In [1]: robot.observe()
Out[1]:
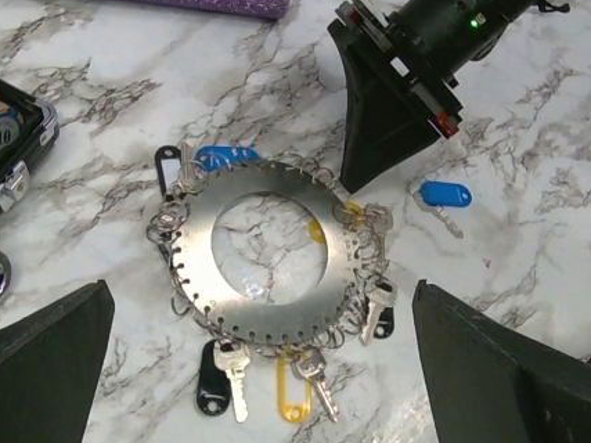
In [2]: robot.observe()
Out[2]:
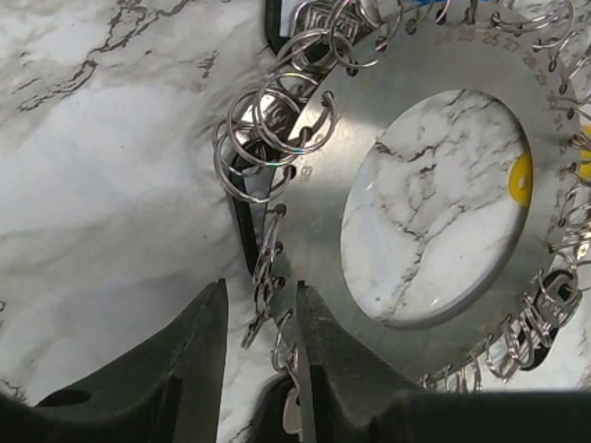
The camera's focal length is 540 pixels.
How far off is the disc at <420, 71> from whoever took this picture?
0.166m

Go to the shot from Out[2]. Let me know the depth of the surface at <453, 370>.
0.216m

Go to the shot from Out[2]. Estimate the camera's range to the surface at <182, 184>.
0.152m

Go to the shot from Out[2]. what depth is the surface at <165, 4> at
0.137m

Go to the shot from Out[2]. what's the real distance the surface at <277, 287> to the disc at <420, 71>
0.079m

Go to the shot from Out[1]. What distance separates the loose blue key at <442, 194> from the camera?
0.455m

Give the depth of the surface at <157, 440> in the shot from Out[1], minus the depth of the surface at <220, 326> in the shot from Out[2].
0.194m

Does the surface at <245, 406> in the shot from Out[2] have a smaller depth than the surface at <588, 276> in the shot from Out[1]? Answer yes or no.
yes

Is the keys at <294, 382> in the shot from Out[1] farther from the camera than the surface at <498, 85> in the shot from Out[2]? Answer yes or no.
yes

